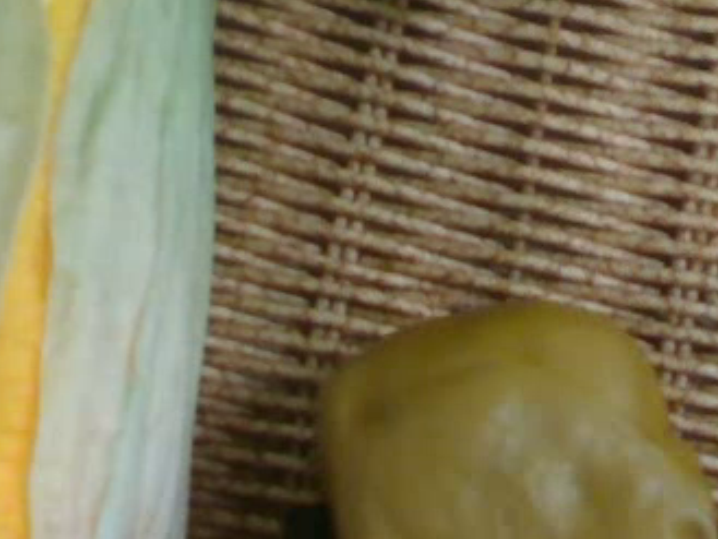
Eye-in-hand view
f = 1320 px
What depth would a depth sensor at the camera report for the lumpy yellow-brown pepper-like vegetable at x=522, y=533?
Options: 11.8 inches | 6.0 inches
6.0 inches
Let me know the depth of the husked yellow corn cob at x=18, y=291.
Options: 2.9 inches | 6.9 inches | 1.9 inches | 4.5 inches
6.9 inches
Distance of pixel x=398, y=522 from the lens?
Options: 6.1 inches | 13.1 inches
6.1 inches
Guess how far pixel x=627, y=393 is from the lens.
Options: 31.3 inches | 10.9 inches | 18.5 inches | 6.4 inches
6.4 inches
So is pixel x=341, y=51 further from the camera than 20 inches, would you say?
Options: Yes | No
No
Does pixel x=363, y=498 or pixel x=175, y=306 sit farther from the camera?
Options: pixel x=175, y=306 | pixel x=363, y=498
pixel x=175, y=306
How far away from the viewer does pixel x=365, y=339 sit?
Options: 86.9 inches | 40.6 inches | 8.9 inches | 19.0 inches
8.9 inches
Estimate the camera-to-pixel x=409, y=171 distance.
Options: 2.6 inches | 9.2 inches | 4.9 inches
9.2 inches
